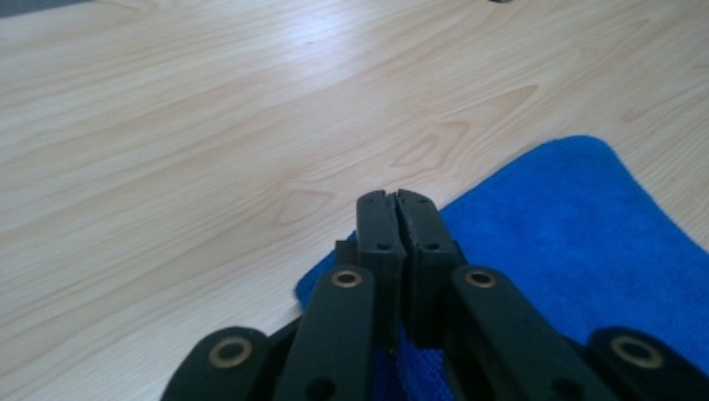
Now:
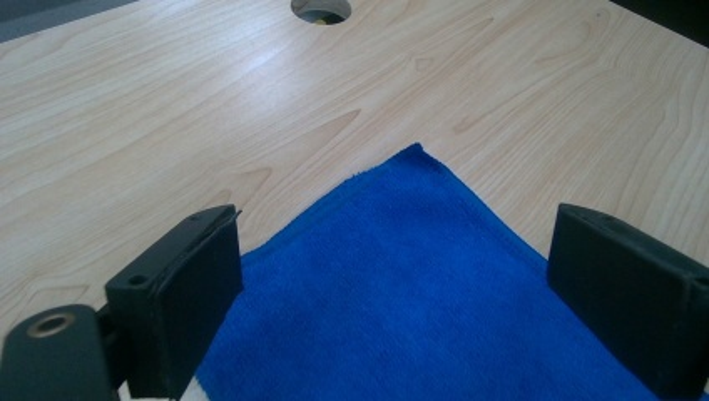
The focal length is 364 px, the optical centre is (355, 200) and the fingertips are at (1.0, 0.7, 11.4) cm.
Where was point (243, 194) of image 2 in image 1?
[448, 140]
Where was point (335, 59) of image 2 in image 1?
[509, 35]
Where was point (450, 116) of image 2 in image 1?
[618, 104]
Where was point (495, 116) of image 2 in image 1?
[660, 111]
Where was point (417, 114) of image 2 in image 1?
[588, 98]
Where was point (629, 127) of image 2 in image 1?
out of view
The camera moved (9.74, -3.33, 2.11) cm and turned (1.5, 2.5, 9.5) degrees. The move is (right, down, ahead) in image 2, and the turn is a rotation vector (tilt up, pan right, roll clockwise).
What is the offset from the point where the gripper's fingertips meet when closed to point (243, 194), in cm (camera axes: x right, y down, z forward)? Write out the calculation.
Match in image 1: (448, 140)
Lens distortion: small
Without the rotation = (448, 140) rotated by (-1.5, -2.5, -9.5) degrees = (421, 137)
Parallax in x = 421 - 243 = 178 px
Pixels from centre = 421 - 355 = 66 px
Depth = (focal length · move right - pixels from centre · move ahead) / parallax = (364 · 9.74 - 66 · 2.11) / 178 = (3545.36 - 139.26) / 178 = 3406.1 / 178 = 19.1 cm
Right of the camera = (x - centre x) · depth / focal length = (243 - 355) · 19.1 / 364 = -5.9 cm
Down from the camera = (y - centre y) · depth / focal length = (194 - 200) · 19.1 / 364 = -0.3 cm
Offset = (right, down, depth) - fingertips = (-5.9, -0.3, 19.1) - (1.0, 0.7, 11.4) = (-6.9, -1.0, 7.7) cm
Would closing now pinch that exact spot? no
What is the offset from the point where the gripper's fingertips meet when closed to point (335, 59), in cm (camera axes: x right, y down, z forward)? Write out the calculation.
Match in image 1: (509, 35)
Lens distortion: small
Without the rotation = (509, 35) rotated by (-1.5, -2.5, -9.5) degrees = (461, 28)
Parallax in x = 461 - 335 = 126 px
Pixels from centre = 461 - 355 = 106 px
Depth = (focal length · move right - pixels from centre · move ahead) / parallax = (364 · 9.74 - 106 · 2.11) / 126 = (3545.36 - 223.66) / 126 = 3321.7 / 126 = 26.4 cm
Right of the camera = (x - centre x) · depth / focal length = (335 - 355) · 26.4 / 364 = -1.5 cm
Down from the camera = (y - centre y) · depth / focal length = (59 - 200) · 26.4 / 364 = -10.2 cm
Offset = (right, down, depth) - fingertips = (-1.5, -10.2, 26.4) - (1.0, 0.7, 11.4) = (-2.5, -10.9, 15.0) cm
Would closing now pinch that exact spot? no
